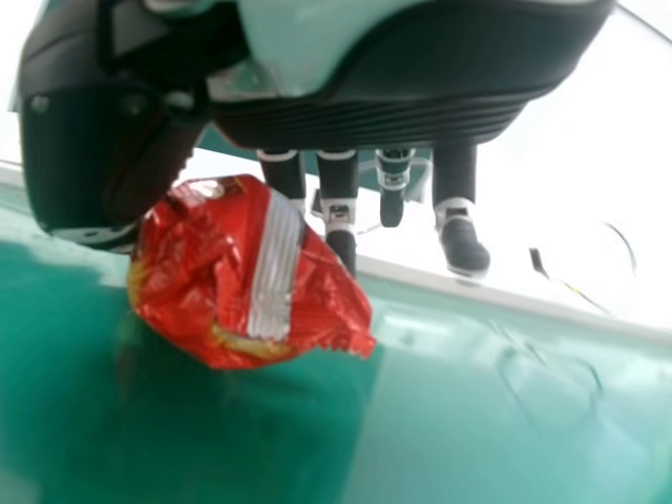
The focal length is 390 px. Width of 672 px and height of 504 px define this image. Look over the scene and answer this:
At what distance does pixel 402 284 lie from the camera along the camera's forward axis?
46.3cm

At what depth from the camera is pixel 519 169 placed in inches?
22.73

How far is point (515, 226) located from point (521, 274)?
109mm

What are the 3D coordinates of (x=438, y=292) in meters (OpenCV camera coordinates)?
(0.094, 0.047, 0.457)

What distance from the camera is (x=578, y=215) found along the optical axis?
60.2 centimetres

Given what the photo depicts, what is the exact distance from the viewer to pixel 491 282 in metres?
0.474

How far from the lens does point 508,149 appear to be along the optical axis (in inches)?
22.51

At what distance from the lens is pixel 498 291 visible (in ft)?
1.556

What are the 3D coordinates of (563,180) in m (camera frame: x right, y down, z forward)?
(0.335, -0.118, 0.592)

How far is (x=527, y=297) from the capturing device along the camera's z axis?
482mm

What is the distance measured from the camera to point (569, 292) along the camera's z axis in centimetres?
49.9

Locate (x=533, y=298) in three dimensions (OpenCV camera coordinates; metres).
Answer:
(0.228, 0.060, 0.484)

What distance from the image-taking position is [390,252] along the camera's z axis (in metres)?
0.458
